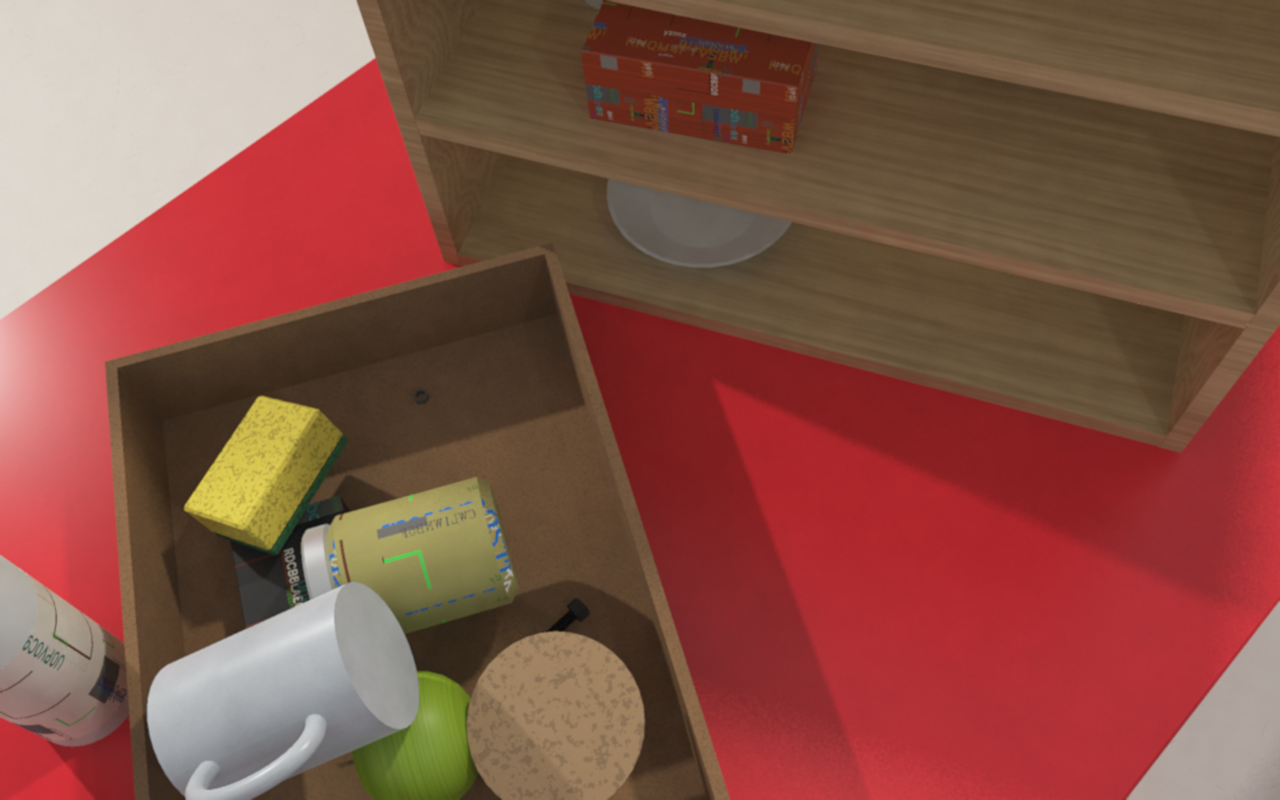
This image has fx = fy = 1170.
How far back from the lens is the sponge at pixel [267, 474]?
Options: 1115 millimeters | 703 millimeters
703 millimeters

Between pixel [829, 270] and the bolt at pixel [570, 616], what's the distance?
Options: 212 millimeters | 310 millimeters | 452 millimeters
310 millimeters

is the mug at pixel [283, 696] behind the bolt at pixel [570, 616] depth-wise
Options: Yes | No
No

